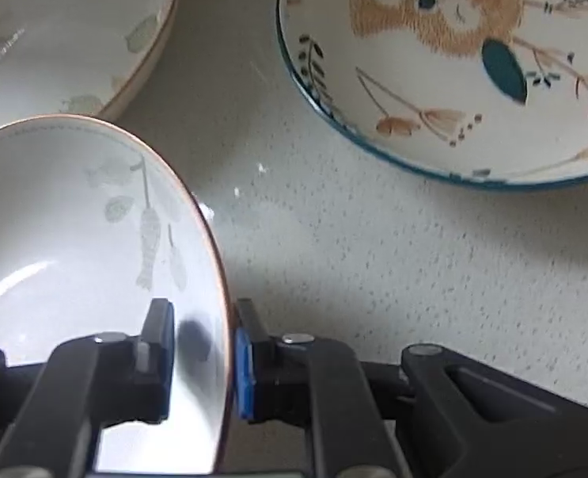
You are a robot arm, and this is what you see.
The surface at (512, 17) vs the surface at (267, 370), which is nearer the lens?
The surface at (267, 370)
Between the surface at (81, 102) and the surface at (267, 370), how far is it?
22.9 cm
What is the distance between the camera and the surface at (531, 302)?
18.5 cm
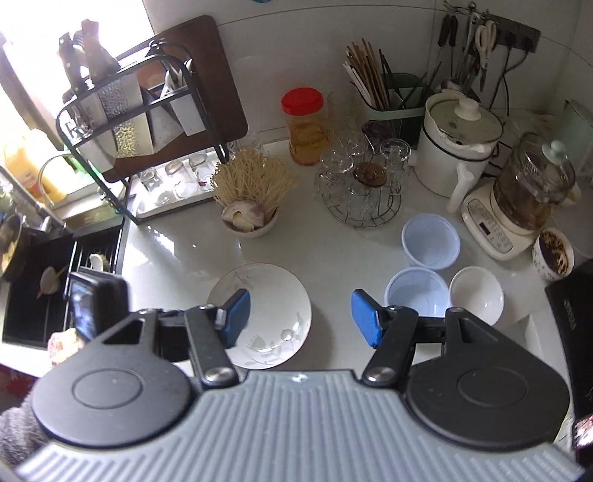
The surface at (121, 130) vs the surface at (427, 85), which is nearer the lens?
The surface at (121, 130)
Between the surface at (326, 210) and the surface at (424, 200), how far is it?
22.7 cm
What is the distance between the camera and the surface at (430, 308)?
43.5 cm
